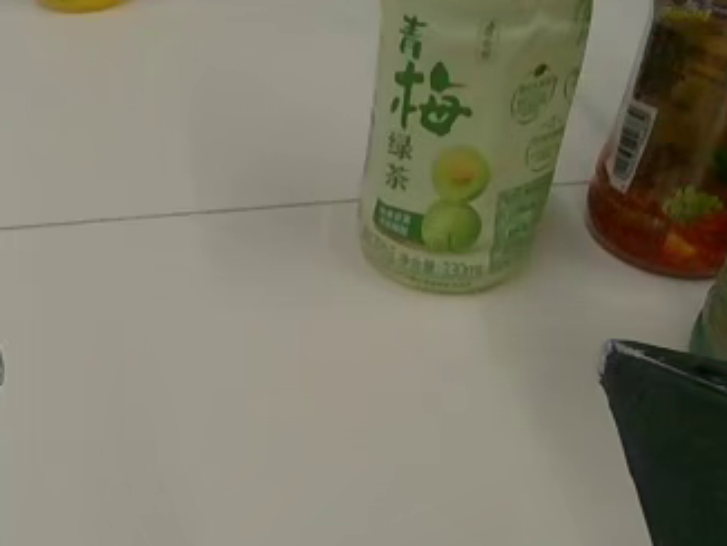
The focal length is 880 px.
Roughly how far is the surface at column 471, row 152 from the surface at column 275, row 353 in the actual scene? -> 3.4 inches.
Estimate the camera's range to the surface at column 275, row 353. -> 10.7 inches.
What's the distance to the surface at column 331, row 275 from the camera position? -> 12.0 inches.
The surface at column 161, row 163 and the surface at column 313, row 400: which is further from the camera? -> The surface at column 161, row 163.
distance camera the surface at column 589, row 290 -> 12.2 inches.
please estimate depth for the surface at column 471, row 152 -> 10.8 inches.
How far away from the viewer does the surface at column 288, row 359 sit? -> 10.6 inches.
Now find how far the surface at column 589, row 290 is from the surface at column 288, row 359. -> 4.2 inches.
